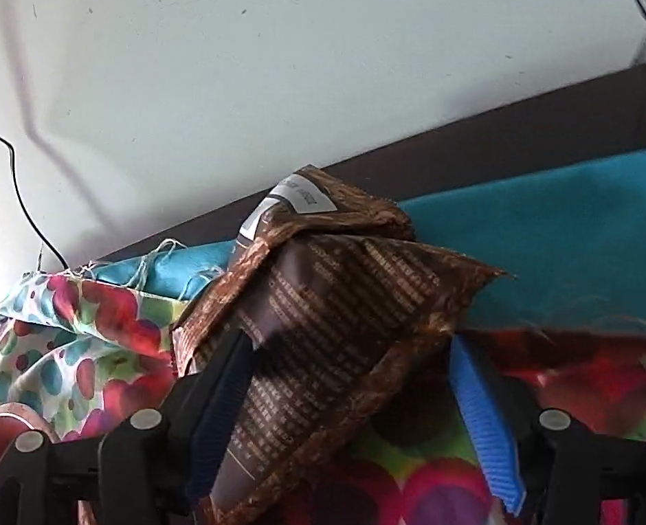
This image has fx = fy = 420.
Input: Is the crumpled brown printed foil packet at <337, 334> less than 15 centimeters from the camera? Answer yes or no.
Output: yes
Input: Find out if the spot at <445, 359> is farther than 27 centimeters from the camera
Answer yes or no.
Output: no
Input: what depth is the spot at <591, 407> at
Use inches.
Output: 3.9 inches
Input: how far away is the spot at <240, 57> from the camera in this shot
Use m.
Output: 0.188 meters
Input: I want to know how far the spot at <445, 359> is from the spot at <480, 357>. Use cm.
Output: 2.6 centimeters
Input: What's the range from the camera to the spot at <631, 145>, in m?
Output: 0.139 meters
